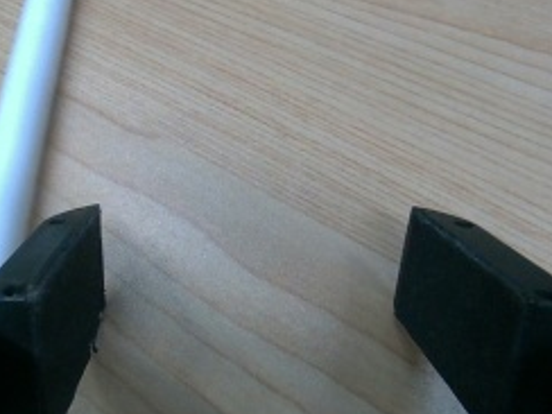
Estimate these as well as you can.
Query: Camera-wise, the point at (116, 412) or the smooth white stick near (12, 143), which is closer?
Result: point at (116, 412)
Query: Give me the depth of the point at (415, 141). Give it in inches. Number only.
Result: 5.4
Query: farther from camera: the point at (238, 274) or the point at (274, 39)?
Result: point at (274, 39)
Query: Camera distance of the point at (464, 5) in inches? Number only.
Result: 6.5
